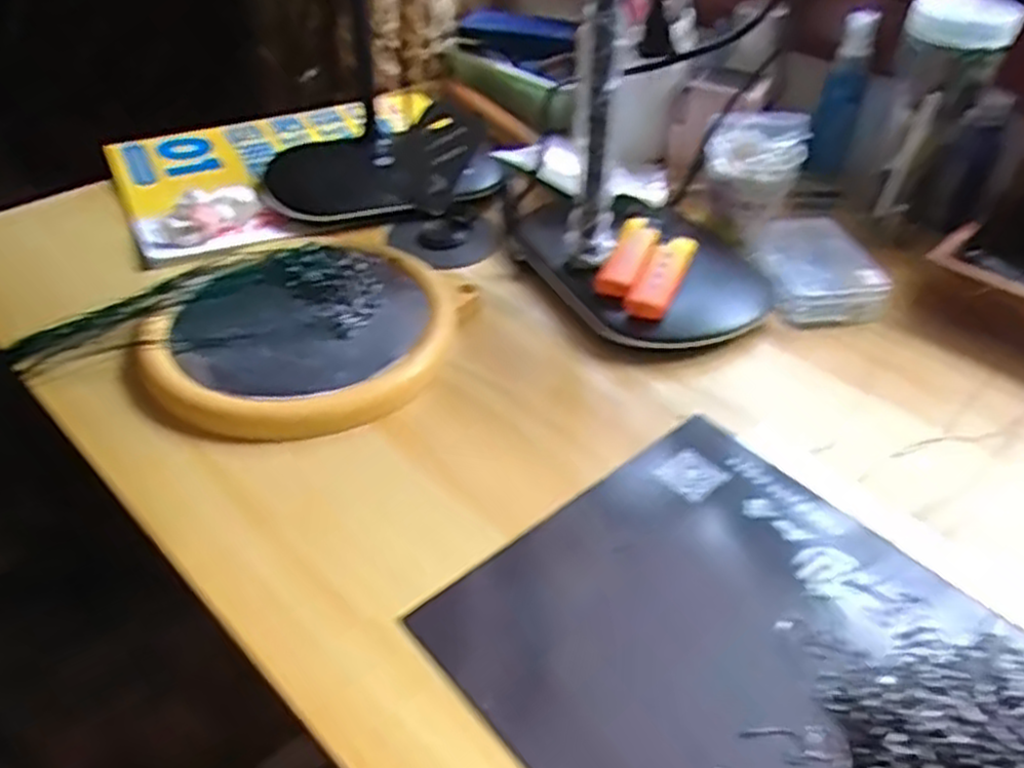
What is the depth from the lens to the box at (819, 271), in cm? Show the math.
Opposite edges: (747, 247), (889, 298)
Real span across the line of sight ≈ 10.1 cm
Apparent span = √((889 − 747)² + (298 − 247)²) = 151 px
Focal length ≈ 800 px
Distance = focal length × real span / apparent span = 800 × 10.1 / 151 = 53.5 cm
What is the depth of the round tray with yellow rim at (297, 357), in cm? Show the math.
Opposite edges: (167, 412), (471, 288)
Real span across the line of sight ≈ 19.9 cm
Apparent span = √((471 − 167)² + (412 − 288)²) = 328 px
Distance = focal length × real span / apparent span = 800 × 19.9 / 328 = 48.5 cm
